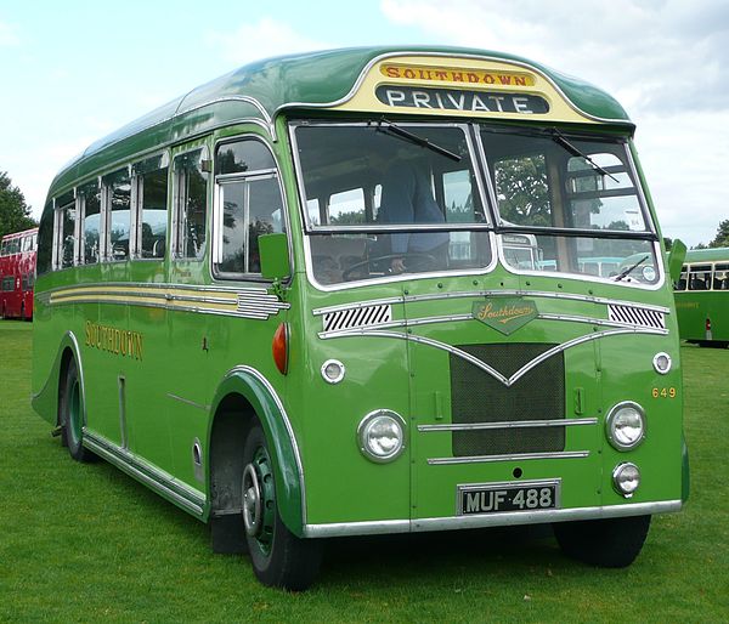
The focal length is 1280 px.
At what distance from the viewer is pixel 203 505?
795 cm

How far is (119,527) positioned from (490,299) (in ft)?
12.1

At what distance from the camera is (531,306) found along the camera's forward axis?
6.91 metres

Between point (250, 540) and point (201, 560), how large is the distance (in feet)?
2.28

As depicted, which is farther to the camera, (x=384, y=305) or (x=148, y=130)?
(x=148, y=130)

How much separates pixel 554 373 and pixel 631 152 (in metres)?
1.59

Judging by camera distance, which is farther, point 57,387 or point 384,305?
point 57,387

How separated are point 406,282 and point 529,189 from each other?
3.88 feet

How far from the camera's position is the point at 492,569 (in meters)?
7.67

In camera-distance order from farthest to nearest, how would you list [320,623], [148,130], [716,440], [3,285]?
[3,285] → [716,440] → [148,130] → [320,623]

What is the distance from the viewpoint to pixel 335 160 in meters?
7.00

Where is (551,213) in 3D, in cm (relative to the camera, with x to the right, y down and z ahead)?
(109, -58, 748)

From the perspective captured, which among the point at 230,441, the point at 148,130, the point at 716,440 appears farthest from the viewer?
the point at 716,440

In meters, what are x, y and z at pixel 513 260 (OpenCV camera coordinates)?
(0.82, -0.29, 7.04)

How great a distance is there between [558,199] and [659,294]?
32.8 inches

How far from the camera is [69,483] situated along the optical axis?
1109 cm

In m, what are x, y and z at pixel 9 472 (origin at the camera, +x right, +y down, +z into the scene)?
(-3.24, 1.47, 11.61)

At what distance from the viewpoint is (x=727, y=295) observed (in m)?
37.4

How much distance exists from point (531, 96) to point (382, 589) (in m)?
2.95

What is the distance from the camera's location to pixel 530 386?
271 inches

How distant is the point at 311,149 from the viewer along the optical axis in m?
6.96

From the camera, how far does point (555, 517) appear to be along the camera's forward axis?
22.7 feet
